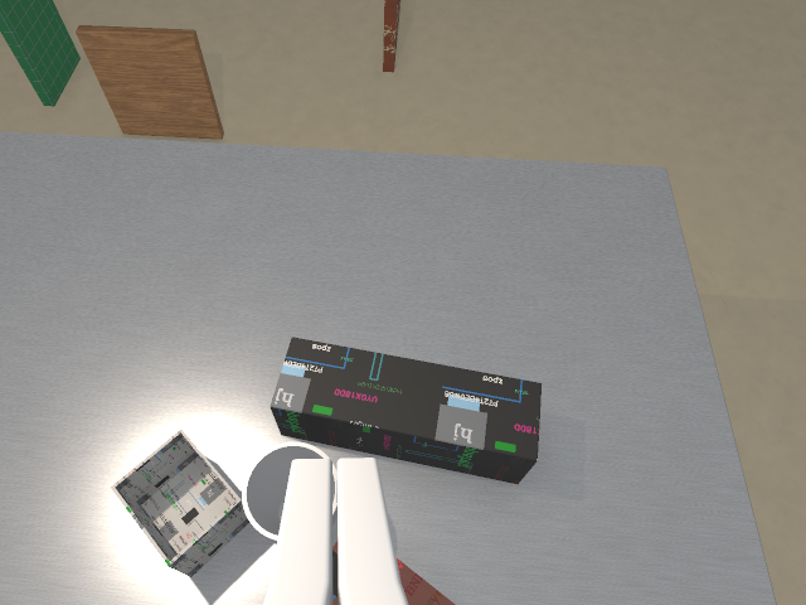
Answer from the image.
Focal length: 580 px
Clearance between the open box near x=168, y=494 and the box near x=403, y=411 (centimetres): 6.2
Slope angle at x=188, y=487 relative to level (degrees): 0
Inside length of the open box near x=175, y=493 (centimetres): 7.3
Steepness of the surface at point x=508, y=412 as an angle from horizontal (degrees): 0
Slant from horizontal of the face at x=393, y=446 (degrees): 90
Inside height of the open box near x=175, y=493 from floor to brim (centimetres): 6.0
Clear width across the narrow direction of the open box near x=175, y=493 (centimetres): 6.1
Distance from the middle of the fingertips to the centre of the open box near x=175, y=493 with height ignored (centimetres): 15.8
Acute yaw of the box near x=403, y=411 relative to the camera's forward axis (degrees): 85
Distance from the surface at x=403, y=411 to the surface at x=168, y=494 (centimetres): 21.7
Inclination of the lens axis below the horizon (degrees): 58
